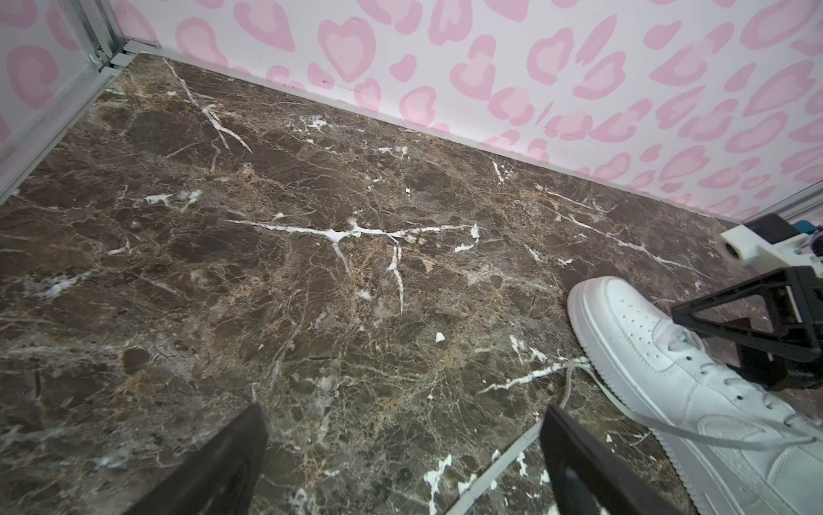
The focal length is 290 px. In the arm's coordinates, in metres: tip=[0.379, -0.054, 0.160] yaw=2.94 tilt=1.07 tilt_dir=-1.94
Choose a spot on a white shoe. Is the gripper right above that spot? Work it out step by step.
White shoe: pixel (710, 401)
Where the gripper would land: (337, 444)
Offset right in the picture ≈ 0.306 m
Offset up in the picture ≈ 0.027 m
Picture right, in the arm's axes = (cos(yaw), sin(yaw)) = (cos(2.94), sin(2.94)) = (-0.980, 0.200)
Picture up, in the arm's axes = (-sin(yaw), cos(yaw)) = (-0.200, -0.980)
Move = offset right · picture right + offset up · picture up = 0.306 · (-0.980, 0.200) + 0.027 · (-0.200, -0.980) = (-0.305, 0.035) m
Goal = tip + move = (0.379, -0.054) + (-0.305, 0.035) = (0.074, -0.019) m
Length of the move = √((-0.305)² + 0.035²) = 0.307 m
Lined up (within 0.02 m)? 0.307 ≥ 0.02, so no
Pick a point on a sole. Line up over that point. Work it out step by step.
Sole: pixel (710, 494)
Where the gripper would land: (337, 444)
Offset right in the picture ≈ 0.342 m
Offset up in the picture ≈ -0.038 m
Picture right, in the arm's axes = (cos(yaw), sin(yaw)) = (cos(2.94), sin(2.94)) = (-0.980, 0.200)
Picture up, in the arm's axes = (-sin(yaw), cos(yaw)) = (-0.200, -0.980)
Move = offset right · picture right + offset up · picture up = 0.342 · (-0.980, 0.200) + (-0.038) · (-0.200, -0.980) = (-0.328, 0.106) m
Goal = tip + move = (0.379, -0.054) + (-0.328, 0.106) = (0.051, 0.052) m
Length of the move = √((-0.328)² + 0.106²) = 0.345 m
Lined up to begin with (within 0.02 m)? 0.345 ≥ 0.02, so no
